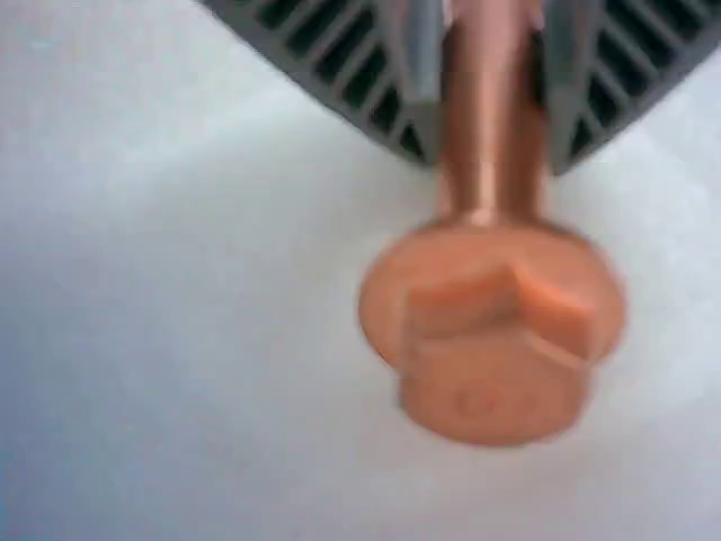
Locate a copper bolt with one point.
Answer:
(493,339)

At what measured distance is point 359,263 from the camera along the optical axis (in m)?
0.137

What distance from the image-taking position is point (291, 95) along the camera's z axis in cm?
12.1

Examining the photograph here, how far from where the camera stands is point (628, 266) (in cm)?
12.2
